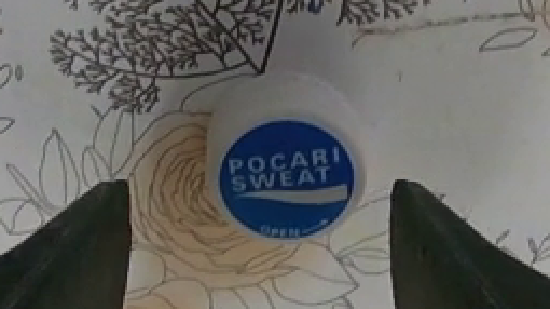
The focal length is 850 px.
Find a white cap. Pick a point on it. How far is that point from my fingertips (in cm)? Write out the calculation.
Where the fingertips would meet: pixel (258, 201), depth ≈ 14.9 cm
White cap: pixel (287, 167), depth ≈ 15.2 cm
Forward = object depth − fingertip depth = 15.2 − 14.9 = 0.3 cm
Right of the fingertips ≈ 0.5 cm
Down from the fingertips ≈ -0.6 cm
Total distance = √(forward² + right² + down²) = √(0.3² + 0.5² + (-0.6)²) = 0.8 cm
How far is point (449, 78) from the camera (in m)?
0.163
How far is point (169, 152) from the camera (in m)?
0.169
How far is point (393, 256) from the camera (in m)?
0.139
